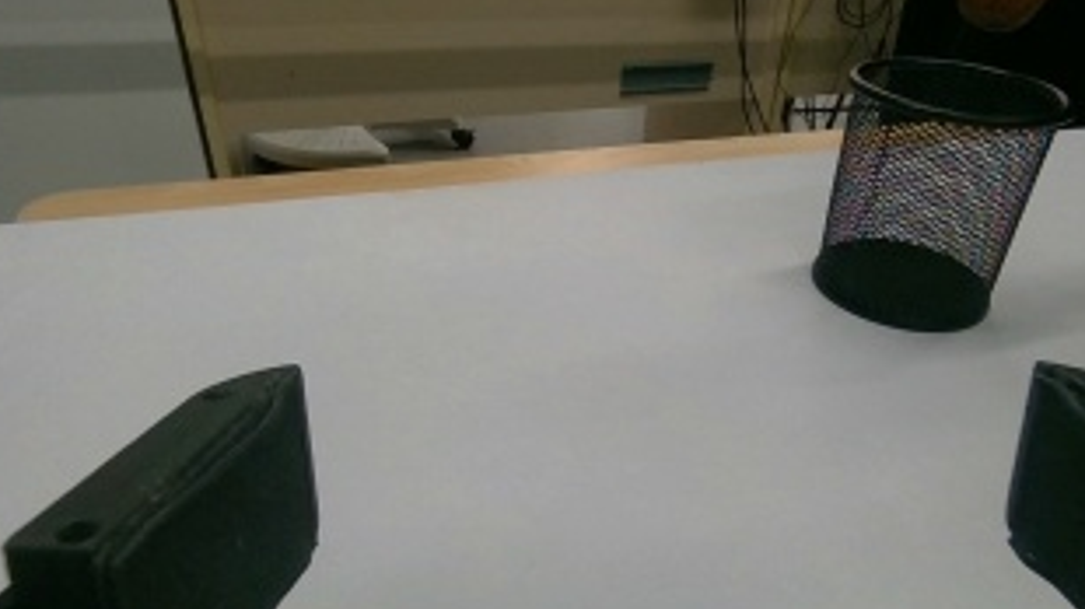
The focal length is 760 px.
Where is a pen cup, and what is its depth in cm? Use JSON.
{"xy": [950, 124], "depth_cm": 28.9}
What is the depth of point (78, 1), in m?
1.124
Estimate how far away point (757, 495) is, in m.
0.246
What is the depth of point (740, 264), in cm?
38.3
